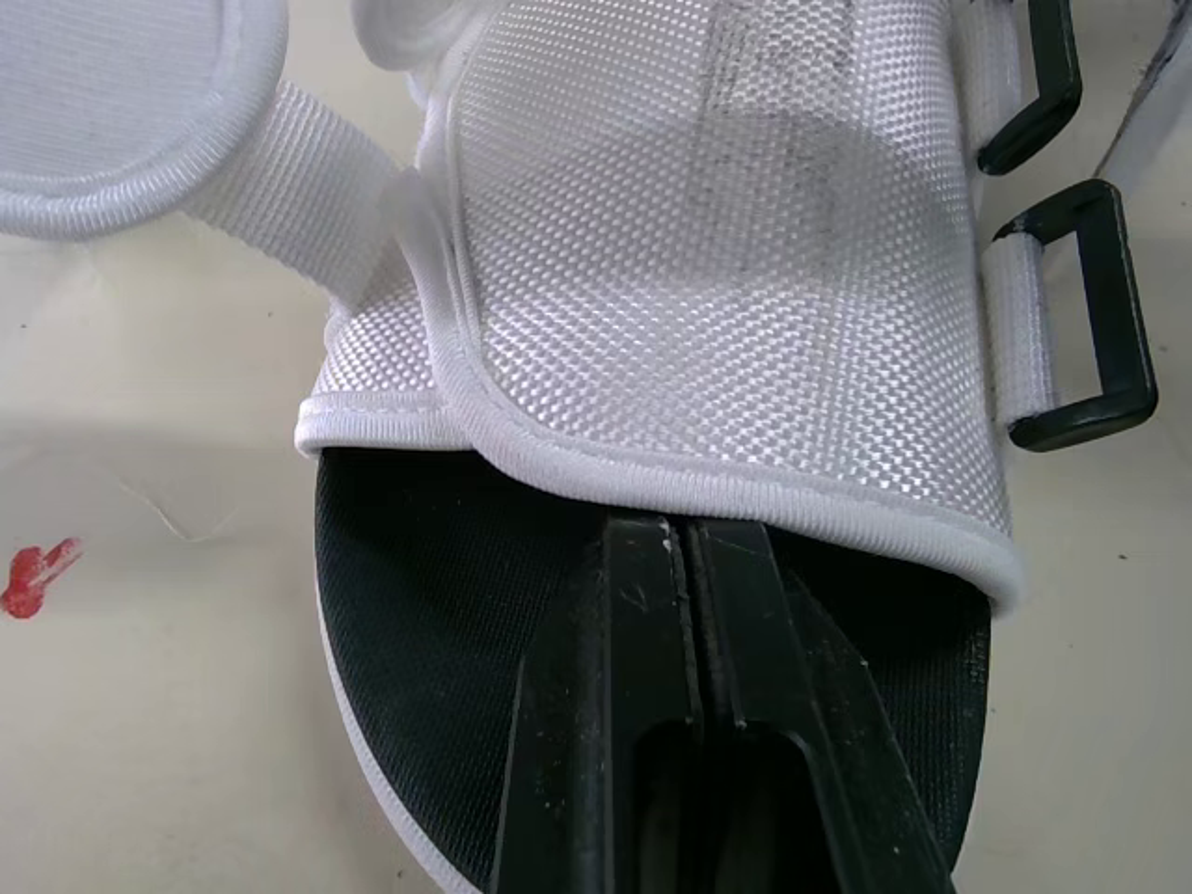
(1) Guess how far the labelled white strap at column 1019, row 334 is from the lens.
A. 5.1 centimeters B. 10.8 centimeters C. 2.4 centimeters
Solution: B
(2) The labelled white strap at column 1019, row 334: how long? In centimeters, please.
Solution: 2.9 centimeters
